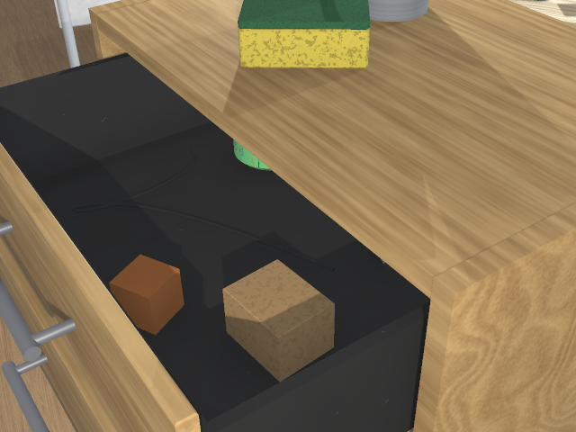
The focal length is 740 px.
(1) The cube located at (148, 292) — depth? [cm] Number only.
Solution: 53
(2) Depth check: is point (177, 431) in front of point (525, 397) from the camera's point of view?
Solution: Yes.
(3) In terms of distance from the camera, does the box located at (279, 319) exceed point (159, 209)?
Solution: No.
